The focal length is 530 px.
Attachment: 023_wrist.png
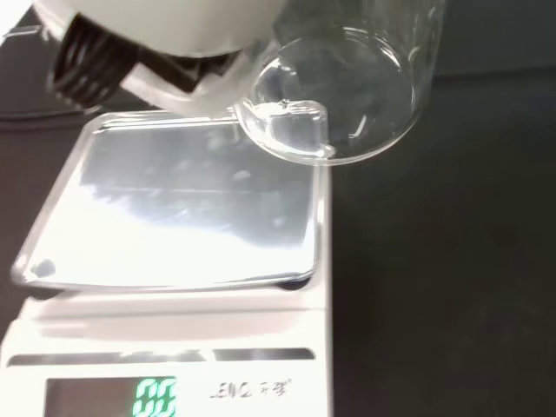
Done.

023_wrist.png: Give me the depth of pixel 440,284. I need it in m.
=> It's roughly 0.327 m from the lens.
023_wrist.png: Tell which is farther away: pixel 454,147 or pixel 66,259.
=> That's pixel 454,147.
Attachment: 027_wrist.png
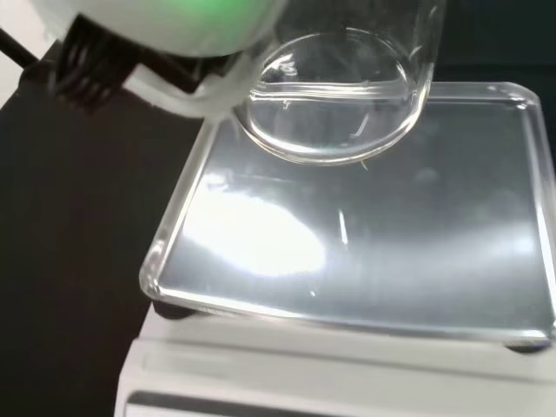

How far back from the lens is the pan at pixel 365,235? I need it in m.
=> The depth is 0.256 m.
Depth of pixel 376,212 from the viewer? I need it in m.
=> 0.264 m or so.
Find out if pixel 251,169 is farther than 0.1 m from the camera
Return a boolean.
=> True
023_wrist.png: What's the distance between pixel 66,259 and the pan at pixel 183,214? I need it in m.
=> Looks like 0.076 m.
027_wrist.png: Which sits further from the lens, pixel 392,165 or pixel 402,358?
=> Pixel 392,165.
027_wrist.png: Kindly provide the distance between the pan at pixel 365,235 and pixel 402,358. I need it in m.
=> The distance is about 0.060 m.
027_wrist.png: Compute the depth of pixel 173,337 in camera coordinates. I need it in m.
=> Around 0.245 m.
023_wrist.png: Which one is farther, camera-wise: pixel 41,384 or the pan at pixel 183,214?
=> The pan at pixel 183,214 is the more distant one.
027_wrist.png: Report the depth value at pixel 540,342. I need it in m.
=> Around 0.208 m.
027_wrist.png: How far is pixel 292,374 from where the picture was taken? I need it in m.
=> The camera is 0.227 m from pixel 292,374.
